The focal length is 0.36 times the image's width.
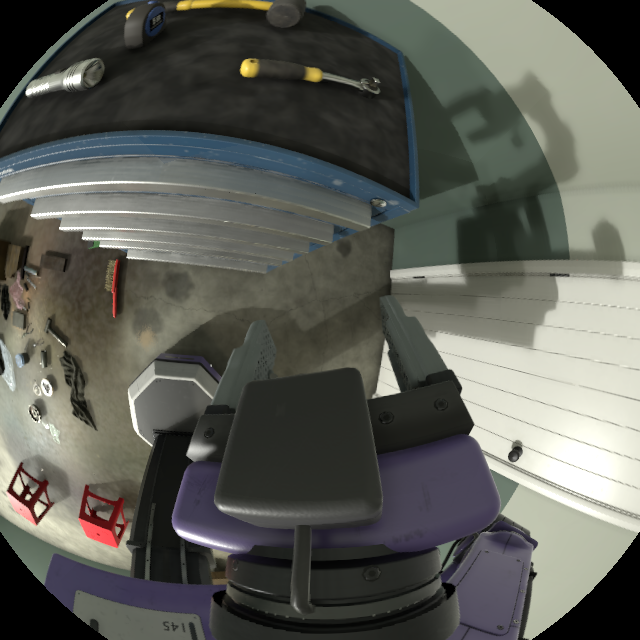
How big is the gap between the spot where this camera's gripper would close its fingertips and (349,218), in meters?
0.171

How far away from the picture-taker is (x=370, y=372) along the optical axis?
147.8 centimetres

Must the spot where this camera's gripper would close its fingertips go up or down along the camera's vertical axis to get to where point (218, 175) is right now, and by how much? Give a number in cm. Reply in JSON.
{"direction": "up", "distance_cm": 15.7}

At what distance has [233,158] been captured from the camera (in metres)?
0.188

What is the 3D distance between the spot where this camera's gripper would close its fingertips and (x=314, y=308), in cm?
111.1

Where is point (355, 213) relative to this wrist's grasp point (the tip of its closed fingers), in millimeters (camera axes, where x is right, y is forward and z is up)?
(41, 110, 138)

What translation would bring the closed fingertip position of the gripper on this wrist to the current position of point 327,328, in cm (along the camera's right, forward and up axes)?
(3.9, 115.4, -4.5)

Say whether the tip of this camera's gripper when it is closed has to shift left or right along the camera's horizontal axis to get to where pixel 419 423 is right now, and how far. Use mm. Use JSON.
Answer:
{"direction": "right", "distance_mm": 26}

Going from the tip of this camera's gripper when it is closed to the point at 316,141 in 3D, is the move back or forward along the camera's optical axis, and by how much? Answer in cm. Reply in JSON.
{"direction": "forward", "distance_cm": 4.5}

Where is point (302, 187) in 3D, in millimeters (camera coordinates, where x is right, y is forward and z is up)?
(-20, 236, 153)

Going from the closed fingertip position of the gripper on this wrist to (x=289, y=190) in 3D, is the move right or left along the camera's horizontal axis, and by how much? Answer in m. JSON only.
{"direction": "left", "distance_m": 0.038}

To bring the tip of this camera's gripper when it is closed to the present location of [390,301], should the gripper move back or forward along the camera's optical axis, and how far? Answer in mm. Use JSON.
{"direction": "back", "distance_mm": 21}

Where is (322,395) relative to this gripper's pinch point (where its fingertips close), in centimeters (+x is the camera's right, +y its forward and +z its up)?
(-0.3, -10.9, -1.3)

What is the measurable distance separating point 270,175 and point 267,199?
0.030m

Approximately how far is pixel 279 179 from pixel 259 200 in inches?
1.31

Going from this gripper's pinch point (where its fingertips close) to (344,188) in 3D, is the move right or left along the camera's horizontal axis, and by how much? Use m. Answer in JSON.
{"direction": "right", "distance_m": 0.026}

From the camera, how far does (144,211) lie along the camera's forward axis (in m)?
0.246

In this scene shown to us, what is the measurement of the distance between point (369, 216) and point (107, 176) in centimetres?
32.8

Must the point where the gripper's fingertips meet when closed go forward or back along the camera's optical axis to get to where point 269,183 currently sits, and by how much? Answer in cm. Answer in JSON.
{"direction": "forward", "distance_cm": 6.2}

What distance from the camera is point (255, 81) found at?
0.161 m
